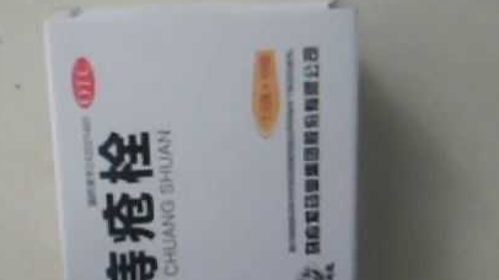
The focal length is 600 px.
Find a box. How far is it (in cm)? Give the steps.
Pixel: (205, 214)
Endpoints: (64, 254), (355, 247)
Span in pixels = √((355 - 64)² + (254 - 247)²) = 291 px
Physical span ≈ 5.7 cm
Depth = focal length × physical span / span in pixels = 600 × 5.7 / 291 = 11.8 cm
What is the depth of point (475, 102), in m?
0.149
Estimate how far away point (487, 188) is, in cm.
15.4
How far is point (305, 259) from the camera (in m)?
0.119
